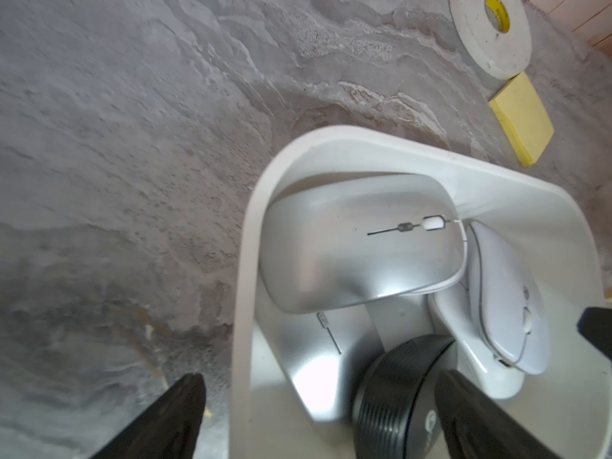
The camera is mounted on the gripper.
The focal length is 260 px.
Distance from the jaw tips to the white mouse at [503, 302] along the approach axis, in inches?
2.3 inches or so.

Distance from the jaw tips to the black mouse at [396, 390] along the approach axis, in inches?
0.6 inches or so.

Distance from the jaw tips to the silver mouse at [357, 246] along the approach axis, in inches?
2.0 inches or so.

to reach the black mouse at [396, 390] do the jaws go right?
Yes.

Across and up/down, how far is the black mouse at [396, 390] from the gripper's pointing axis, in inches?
It's 1.4 inches right and 1.1 inches down.

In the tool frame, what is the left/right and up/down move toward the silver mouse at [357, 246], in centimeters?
It's 1.8 centimeters right and 2.4 centimeters up.

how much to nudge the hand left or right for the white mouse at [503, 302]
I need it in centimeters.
About 11.0 centimeters right, I think.

